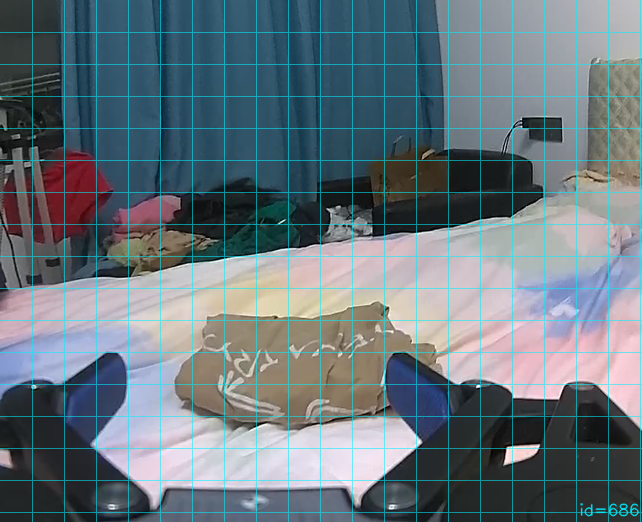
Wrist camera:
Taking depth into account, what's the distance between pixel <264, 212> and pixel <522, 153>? 1.11 metres
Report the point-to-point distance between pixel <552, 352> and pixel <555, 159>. 1.46 metres
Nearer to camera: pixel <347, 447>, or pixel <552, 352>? Pixel <347, 447>
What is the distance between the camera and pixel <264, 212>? 1.60 metres
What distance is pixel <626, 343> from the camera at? 0.46 metres
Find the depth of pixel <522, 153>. 1.85 metres
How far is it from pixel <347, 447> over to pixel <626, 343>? 0.35 metres
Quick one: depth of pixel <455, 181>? 1.94 metres
